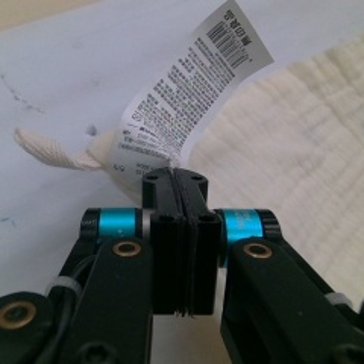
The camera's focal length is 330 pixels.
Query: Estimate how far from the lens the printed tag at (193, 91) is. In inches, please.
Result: 5.6 in.
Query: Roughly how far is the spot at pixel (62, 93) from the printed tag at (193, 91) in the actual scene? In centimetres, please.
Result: About 7.2 cm.
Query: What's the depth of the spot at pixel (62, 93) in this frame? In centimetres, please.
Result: Looks like 16.6 cm.
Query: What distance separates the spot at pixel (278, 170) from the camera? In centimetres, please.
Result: Maybe 16.8 cm.
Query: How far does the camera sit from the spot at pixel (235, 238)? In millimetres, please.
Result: Close to 86 mm.
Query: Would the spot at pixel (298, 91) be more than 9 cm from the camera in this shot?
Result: Yes
